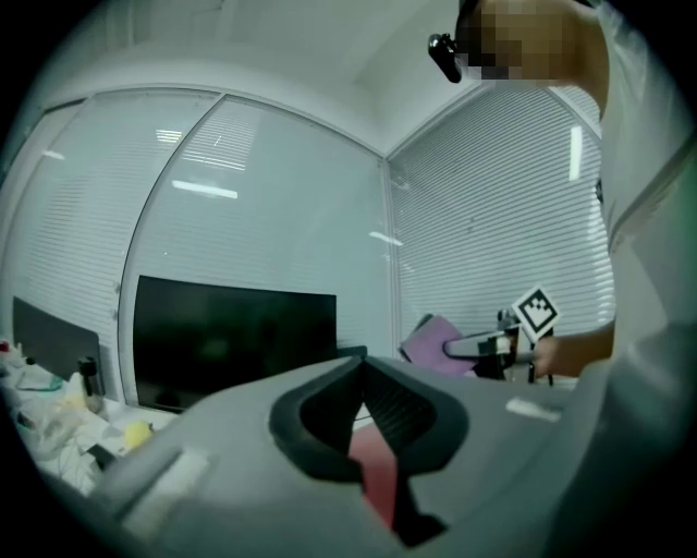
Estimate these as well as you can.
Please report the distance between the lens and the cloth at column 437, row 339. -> 26.4 centimeters, roughly.
